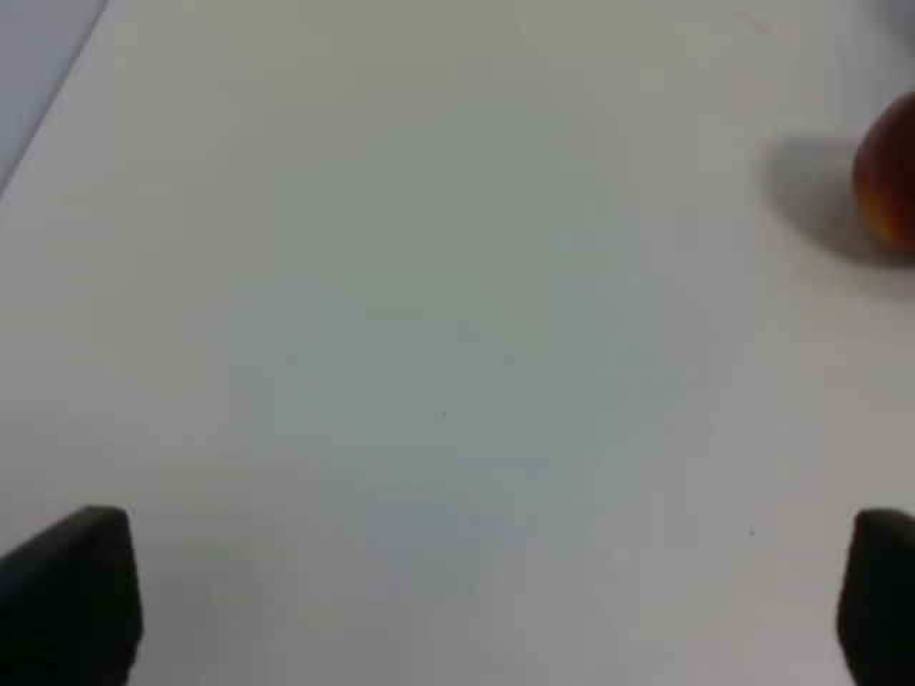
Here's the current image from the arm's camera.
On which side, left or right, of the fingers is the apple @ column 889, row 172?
Right

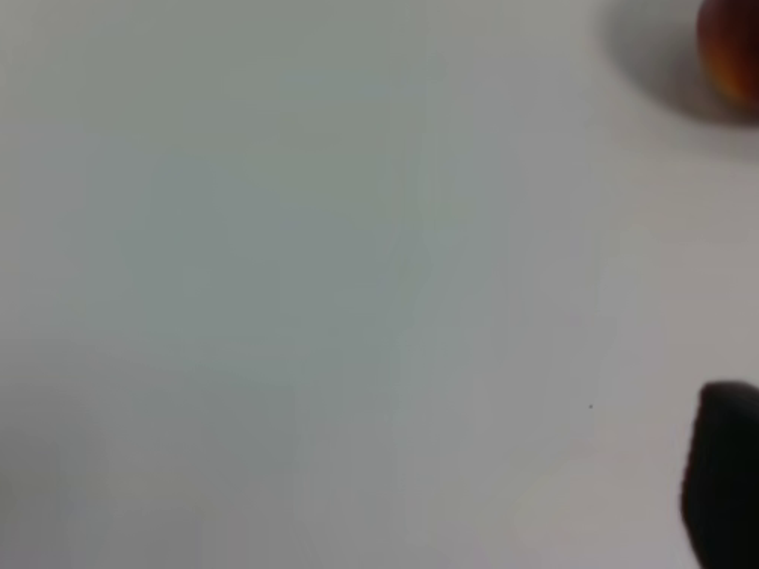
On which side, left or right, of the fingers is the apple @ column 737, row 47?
Right

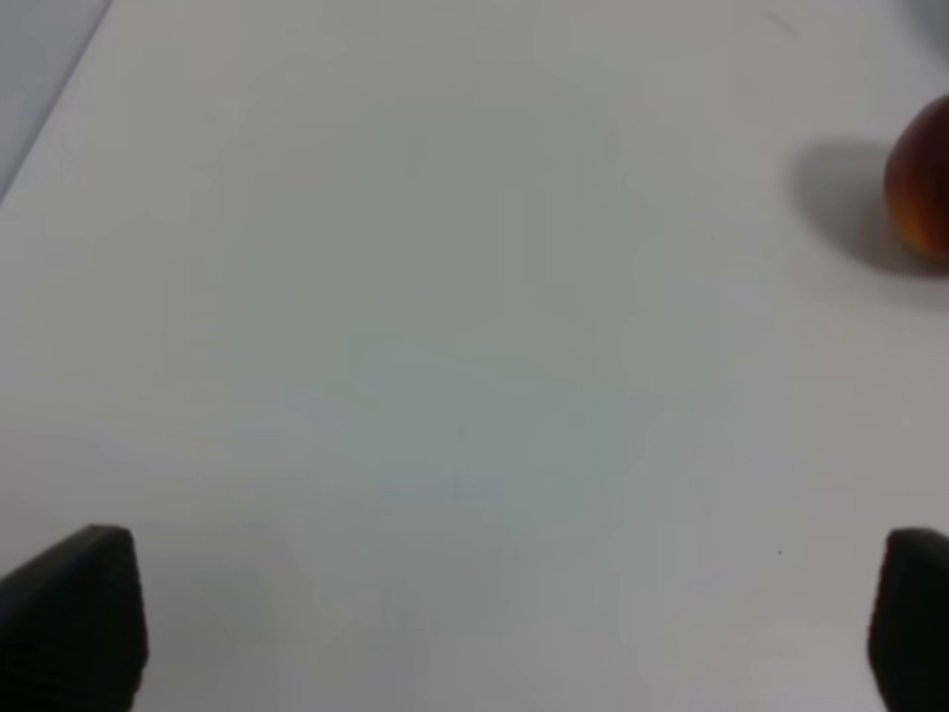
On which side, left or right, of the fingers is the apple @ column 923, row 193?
Right

